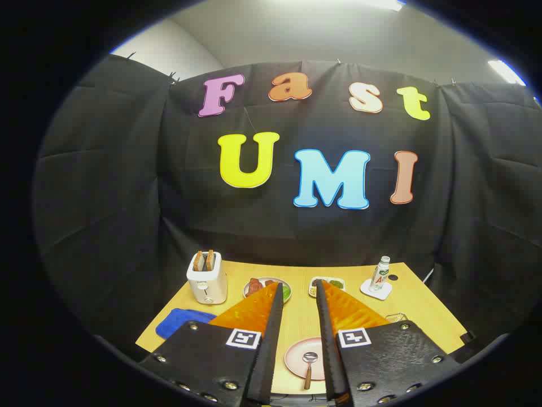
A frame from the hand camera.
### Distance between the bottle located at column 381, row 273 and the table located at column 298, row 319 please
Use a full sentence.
The Euclidean distance from the bottle located at column 381, row 273 to the table located at column 298, row 319 measures 40.1 cm.

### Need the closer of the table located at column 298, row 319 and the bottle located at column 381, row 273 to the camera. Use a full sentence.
Of the table located at column 298, row 319 and the bottle located at column 381, row 273, the camera is closer to the table.

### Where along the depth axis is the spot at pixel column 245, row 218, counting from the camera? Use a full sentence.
In camera coordinates, the spot at pixel column 245, row 218 has a depth of 89.5 cm.

